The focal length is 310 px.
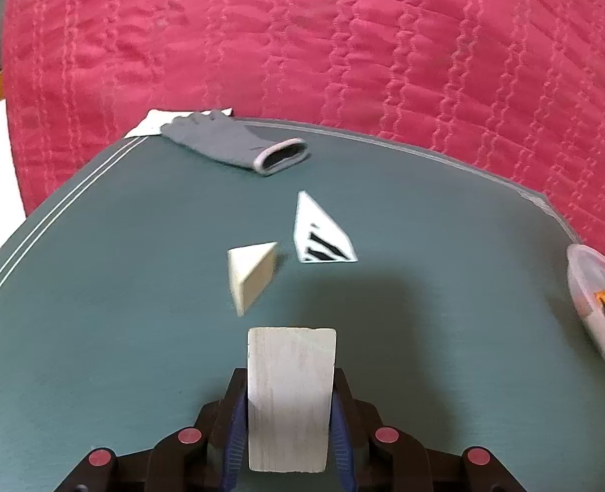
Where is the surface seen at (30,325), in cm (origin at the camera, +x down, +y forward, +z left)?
(4.3, 13.8, 17.8)

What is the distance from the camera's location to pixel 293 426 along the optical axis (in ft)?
0.305

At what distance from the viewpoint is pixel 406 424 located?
13.2cm

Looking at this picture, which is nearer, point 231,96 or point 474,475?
point 474,475

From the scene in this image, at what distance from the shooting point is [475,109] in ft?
1.488

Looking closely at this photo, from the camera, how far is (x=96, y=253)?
19.7 cm

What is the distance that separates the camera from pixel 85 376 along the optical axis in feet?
0.405

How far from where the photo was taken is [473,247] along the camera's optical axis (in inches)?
10.86

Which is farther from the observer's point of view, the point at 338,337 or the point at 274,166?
the point at 274,166

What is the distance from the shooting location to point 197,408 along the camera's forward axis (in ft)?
0.410

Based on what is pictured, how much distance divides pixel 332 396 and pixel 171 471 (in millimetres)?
59

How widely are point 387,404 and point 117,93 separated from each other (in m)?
0.606

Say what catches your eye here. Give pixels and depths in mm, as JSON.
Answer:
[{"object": "pink quilted bedspread", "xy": [339, 45], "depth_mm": 415}, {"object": "green table", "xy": [40, 345], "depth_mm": 130}, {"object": "pale white wooden block", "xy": [291, 398], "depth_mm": 95}, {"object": "grey glove", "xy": [235, 143], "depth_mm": 338}, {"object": "cream wedge block", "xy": [252, 273], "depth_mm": 165}]

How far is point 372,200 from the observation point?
0.307 metres

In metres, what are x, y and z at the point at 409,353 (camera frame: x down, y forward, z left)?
(0.062, 0.168, -0.064)

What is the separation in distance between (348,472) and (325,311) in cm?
12.4

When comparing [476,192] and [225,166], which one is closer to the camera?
[225,166]

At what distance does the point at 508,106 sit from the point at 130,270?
2.044 ft
